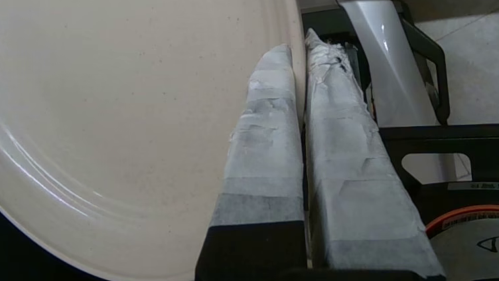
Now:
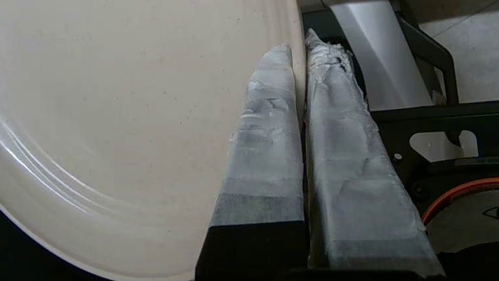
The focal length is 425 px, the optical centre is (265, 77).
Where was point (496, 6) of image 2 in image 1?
out of view
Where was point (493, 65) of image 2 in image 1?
out of view
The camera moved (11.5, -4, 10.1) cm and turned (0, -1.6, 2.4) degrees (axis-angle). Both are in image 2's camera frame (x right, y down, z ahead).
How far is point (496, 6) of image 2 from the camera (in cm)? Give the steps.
Same point in image 1: out of view, so can't triangulate
Depth by eye ≈ 84.2 cm
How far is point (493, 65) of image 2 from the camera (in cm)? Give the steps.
Same point in image 1: out of view, so can't triangulate
Depth by eye ≈ 87.6 cm
